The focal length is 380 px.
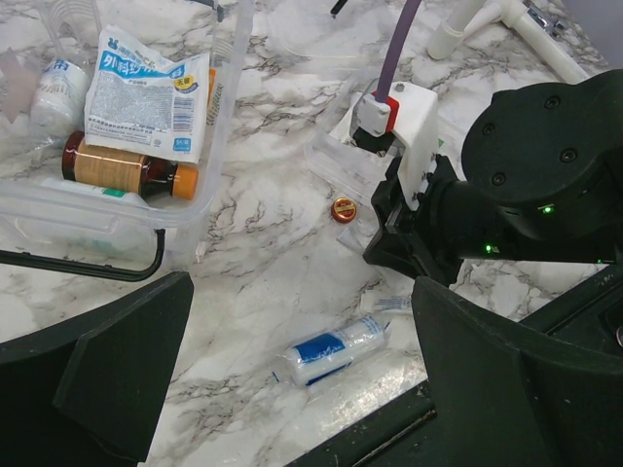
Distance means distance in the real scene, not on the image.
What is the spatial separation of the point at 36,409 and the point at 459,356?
9.4cm

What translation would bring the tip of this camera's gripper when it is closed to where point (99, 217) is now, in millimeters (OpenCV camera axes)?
(-114, -30, 64)

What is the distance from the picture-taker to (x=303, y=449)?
1.000ft

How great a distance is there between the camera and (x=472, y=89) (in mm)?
525

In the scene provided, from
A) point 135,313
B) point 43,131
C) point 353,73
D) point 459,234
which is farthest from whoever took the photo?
point 353,73

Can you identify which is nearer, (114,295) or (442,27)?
(114,295)

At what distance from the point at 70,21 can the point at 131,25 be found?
0.186 feet

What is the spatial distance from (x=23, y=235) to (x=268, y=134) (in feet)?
0.773

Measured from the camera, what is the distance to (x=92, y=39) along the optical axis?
383 millimetres

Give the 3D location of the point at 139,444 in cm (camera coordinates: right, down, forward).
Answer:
(-4.9, 5.8, 10.7)

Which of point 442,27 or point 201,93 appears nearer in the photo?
point 201,93

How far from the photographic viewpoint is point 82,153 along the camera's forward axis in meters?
0.293

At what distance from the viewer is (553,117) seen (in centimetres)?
16.0

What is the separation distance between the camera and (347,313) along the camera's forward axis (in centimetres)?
35.7

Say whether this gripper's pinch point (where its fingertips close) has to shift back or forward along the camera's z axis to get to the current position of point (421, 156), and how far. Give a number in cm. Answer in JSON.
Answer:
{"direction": "forward", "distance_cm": 9.6}

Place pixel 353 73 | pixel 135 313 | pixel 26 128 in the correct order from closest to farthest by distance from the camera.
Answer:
pixel 135 313
pixel 26 128
pixel 353 73

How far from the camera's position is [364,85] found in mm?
468

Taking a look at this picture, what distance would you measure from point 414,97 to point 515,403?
204mm

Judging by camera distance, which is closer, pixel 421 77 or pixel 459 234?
pixel 459 234

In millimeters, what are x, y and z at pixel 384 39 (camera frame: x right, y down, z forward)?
(95, -268, 510)

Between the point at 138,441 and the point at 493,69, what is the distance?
0.629 meters

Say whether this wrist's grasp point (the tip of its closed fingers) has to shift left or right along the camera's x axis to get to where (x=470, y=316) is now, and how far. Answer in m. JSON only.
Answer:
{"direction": "right", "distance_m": 0.047}

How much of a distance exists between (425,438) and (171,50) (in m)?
0.462

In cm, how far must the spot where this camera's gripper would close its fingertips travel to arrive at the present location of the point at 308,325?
20.2

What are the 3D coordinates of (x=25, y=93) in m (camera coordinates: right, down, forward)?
(-0.225, -0.112, 0.294)

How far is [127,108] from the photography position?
0.991 ft

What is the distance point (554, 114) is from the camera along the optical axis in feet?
0.526
